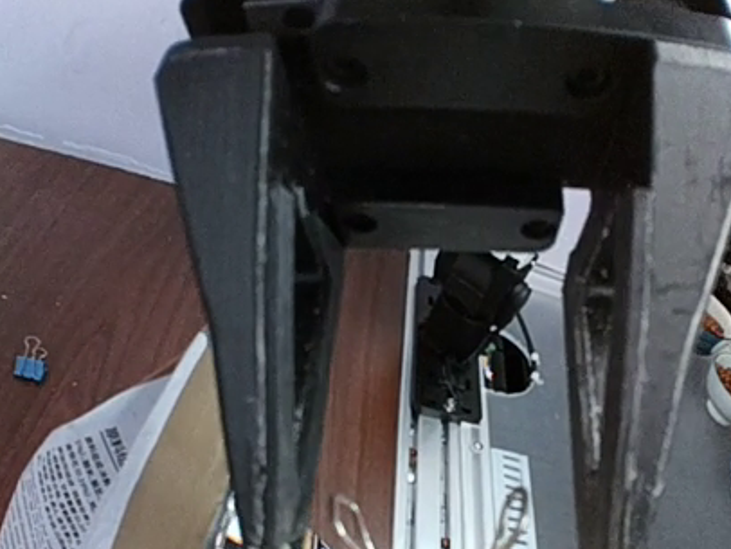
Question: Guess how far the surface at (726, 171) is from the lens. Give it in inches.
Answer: 3.0in

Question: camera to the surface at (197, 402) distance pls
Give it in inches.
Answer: 7.0in

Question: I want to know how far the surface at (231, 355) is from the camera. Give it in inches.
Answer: 3.3in

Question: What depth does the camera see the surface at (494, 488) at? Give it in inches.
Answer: 19.7in

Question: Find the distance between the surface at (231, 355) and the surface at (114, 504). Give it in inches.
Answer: 3.4in

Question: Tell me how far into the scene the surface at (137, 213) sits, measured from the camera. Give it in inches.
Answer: 25.4in

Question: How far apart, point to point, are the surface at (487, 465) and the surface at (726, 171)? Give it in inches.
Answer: 19.0in

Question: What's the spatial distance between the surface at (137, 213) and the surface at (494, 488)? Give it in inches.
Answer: 18.5in

